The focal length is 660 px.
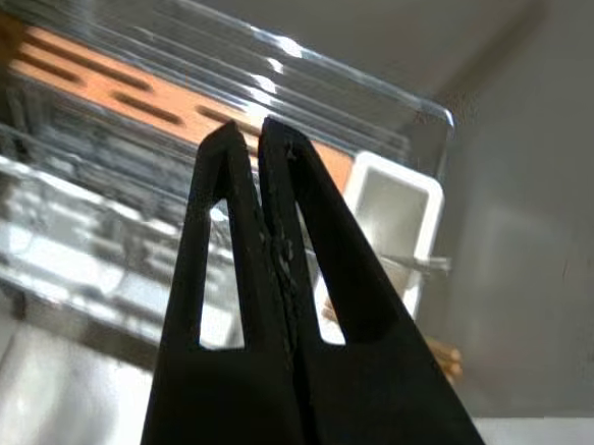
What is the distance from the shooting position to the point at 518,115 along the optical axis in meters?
0.556

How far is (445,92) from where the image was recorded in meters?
0.808

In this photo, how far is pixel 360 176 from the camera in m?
0.554

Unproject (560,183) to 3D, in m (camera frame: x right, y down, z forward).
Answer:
(0.166, -0.026, 0.446)

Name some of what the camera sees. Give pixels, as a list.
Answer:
- rack (96,206)

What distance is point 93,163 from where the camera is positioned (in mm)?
617

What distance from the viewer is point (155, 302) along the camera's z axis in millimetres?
918

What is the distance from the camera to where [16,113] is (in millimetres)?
577

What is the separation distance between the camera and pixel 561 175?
44.7 cm

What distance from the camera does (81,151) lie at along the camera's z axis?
0.609 metres
